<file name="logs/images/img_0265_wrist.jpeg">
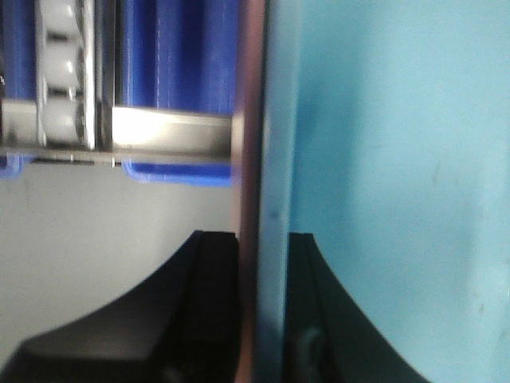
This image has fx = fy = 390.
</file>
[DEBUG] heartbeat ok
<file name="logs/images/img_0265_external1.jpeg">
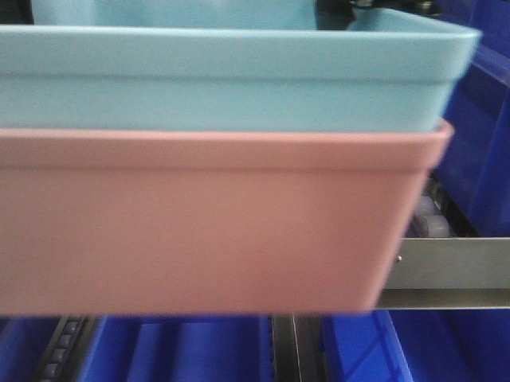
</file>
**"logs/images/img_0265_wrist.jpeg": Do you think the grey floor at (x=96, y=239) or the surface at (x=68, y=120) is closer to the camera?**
The surface at (x=68, y=120)

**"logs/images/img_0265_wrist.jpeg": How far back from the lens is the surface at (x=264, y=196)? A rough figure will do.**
About 8 centimeters

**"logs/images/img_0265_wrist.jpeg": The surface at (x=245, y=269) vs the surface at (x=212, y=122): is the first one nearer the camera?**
Yes

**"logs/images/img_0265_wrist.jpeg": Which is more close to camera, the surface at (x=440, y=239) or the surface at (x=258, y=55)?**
The surface at (x=258, y=55)

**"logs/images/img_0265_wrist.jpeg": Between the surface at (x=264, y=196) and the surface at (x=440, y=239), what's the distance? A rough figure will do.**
About 15 centimeters

